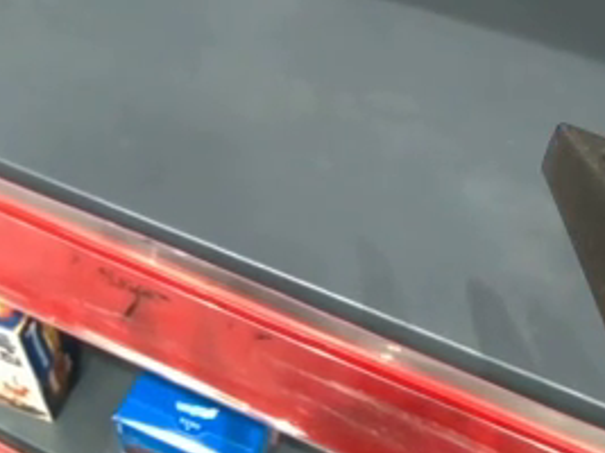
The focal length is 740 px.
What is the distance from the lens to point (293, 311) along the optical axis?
0.717 ft

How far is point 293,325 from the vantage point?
21.7 cm

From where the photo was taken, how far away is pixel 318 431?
23.5cm

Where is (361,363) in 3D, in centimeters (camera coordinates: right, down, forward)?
(1.6, 3.8, 21.4)

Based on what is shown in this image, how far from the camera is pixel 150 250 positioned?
0.738 ft

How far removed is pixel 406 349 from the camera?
0.214 metres

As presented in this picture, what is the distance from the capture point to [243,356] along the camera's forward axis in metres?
0.228

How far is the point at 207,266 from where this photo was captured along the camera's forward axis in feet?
0.735

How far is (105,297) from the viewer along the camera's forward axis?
0.771 feet

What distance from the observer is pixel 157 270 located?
22.4 cm

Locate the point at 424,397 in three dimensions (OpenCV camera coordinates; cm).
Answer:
(3.2, 4.6, 21.2)
